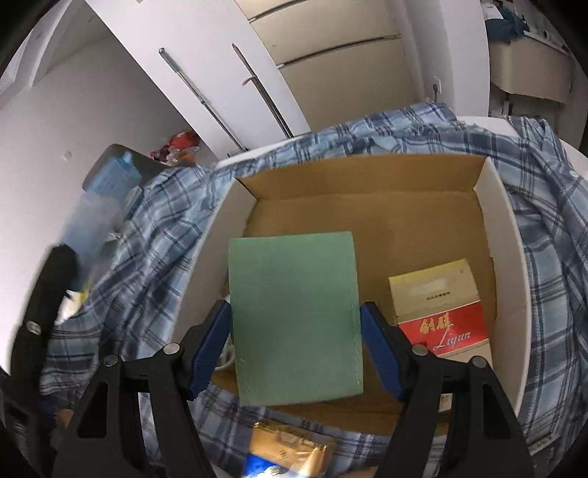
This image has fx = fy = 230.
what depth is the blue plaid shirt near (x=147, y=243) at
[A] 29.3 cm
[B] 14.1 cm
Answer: A
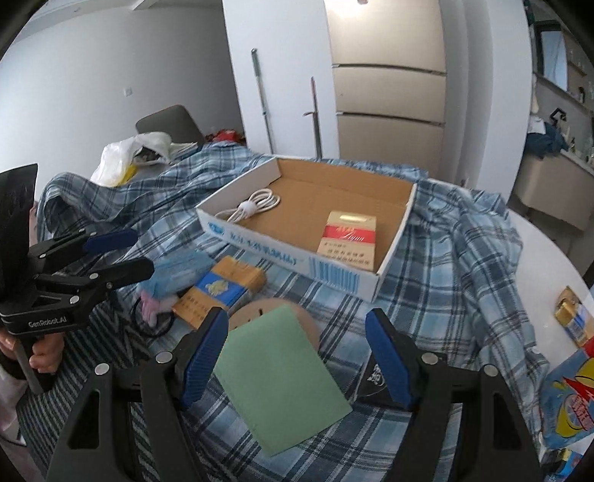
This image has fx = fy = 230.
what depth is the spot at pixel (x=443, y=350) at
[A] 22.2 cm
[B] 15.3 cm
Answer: B
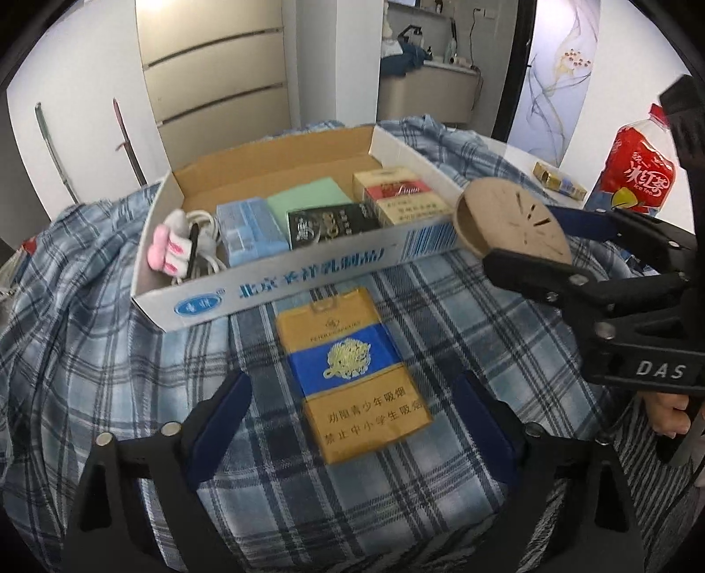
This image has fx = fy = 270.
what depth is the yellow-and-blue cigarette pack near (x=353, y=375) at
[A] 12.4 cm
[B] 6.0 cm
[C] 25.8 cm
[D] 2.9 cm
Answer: A
